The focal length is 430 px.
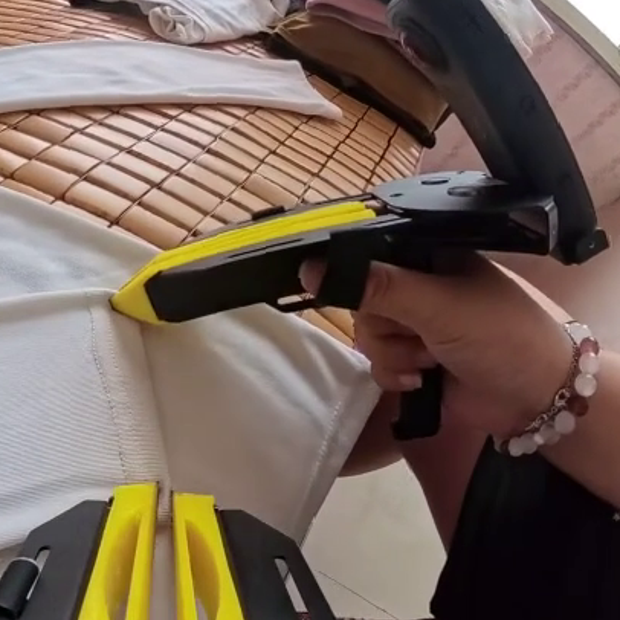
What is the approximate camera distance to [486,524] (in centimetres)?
22.9

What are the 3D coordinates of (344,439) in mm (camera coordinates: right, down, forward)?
(18, 62, 210)

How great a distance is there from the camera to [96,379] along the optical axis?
0.161 m

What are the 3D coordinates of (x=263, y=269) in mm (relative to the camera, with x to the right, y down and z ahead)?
(-16, -15, 159)

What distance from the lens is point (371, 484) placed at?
0.875m

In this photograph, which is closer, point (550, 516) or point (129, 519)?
point (129, 519)

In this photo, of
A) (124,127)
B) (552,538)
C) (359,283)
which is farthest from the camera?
(124,127)

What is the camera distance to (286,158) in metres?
0.353

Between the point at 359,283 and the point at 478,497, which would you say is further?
the point at 478,497

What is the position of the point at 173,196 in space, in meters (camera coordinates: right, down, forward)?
(-0.079, -0.074, 0.263)

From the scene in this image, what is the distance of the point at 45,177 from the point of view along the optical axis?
22.8 cm

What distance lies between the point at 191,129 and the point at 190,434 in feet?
0.813

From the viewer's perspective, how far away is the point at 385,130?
49.8 centimetres

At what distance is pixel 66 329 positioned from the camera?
6.64 inches

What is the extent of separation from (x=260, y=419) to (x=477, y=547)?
0.158 meters

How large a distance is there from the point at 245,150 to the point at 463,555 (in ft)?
1.036

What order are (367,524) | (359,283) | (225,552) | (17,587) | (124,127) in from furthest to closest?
(367,524) → (124,127) → (359,283) → (225,552) → (17,587)

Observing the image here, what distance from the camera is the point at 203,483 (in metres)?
0.160

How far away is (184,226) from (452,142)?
4.472 ft

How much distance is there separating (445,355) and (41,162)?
0.808 feet

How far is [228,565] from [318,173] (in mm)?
325

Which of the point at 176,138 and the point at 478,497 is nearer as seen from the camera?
the point at 478,497

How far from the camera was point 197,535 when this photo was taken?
0.090m
